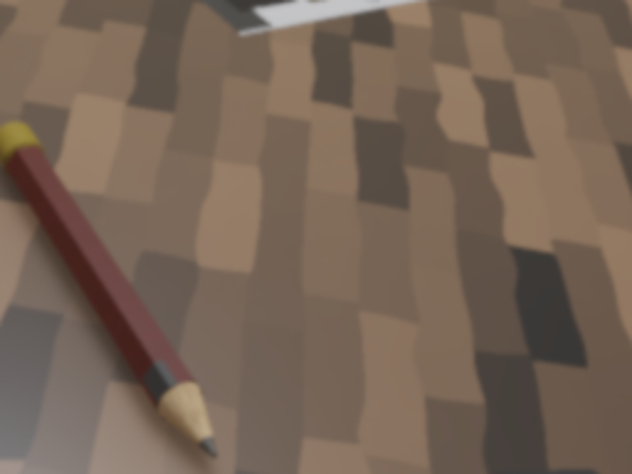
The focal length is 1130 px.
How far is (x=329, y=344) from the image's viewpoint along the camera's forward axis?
22.5cm

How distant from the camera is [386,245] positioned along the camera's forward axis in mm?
254

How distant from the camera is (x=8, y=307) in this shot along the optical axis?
0.700 feet

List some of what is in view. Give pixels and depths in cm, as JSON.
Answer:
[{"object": "pencil", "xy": [104, 285], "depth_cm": 21.1}]

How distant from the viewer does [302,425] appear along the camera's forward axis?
0.206 metres

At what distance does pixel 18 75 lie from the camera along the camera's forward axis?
0.277 meters

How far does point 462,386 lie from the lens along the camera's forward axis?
22.4 cm

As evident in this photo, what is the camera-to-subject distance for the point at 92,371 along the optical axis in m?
0.205

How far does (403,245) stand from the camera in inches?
10.05
